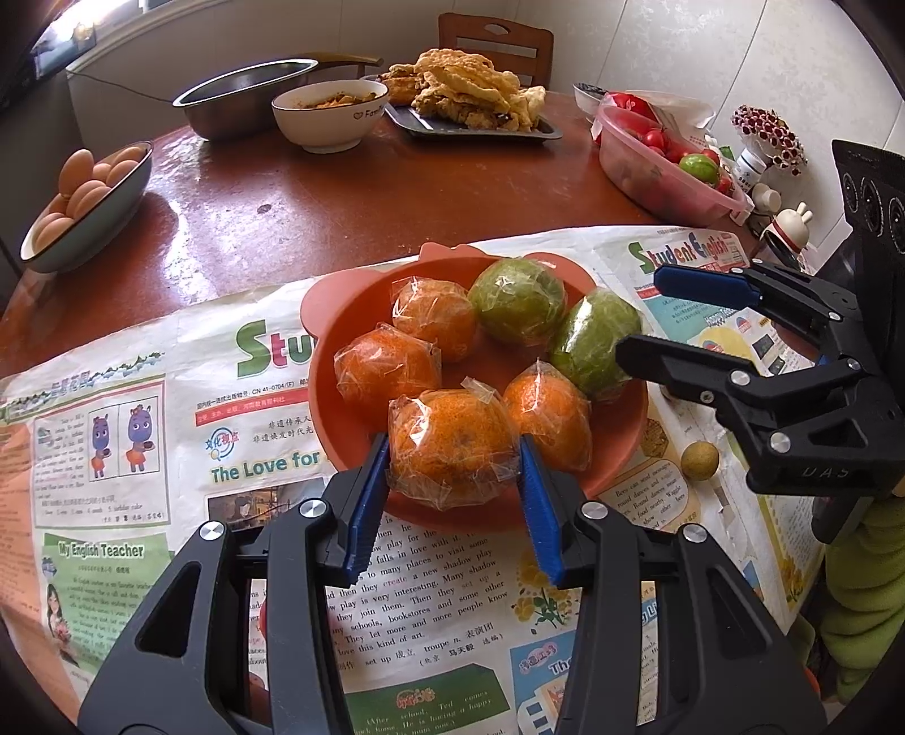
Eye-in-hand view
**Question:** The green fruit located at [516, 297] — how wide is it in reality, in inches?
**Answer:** My estimate is 1.6 in.

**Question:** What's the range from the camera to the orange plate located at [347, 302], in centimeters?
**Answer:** I'd estimate 15.2 cm.

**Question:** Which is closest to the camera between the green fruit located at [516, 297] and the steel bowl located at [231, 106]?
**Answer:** Pretty sure it's the green fruit.

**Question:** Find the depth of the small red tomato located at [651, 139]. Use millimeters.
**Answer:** Estimated at 318 mm.

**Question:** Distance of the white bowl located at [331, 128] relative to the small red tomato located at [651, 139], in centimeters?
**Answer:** They're about 37.1 cm apart.

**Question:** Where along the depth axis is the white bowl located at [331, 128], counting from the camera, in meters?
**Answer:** The camera is 0.241 m from the white bowl located at [331, 128].

